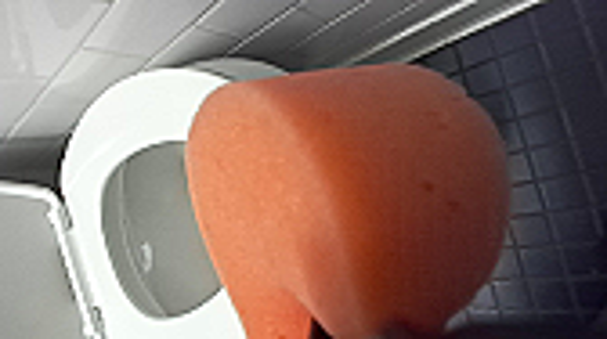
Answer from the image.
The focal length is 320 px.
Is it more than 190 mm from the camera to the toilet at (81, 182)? yes
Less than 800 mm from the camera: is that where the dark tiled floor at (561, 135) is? yes
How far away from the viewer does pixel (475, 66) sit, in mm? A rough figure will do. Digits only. 517
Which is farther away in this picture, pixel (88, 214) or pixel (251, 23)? pixel (88, 214)
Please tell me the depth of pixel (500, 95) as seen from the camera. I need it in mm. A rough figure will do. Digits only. 501
